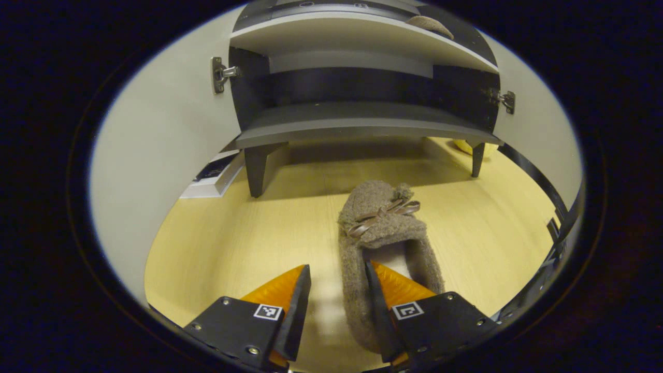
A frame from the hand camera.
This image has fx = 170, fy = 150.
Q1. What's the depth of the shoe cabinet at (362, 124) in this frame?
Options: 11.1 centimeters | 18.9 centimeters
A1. 18.9 centimeters

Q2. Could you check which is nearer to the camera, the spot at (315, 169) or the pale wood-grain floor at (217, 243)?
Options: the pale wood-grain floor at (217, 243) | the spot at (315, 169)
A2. the pale wood-grain floor at (217, 243)

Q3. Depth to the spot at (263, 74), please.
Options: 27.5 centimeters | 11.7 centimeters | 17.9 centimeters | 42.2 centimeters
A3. 27.5 centimeters

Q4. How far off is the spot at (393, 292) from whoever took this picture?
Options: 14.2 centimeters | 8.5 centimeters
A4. 8.5 centimeters

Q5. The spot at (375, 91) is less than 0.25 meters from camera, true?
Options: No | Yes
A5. No

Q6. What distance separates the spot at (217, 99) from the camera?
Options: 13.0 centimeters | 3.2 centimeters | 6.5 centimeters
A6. 13.0 centimeters

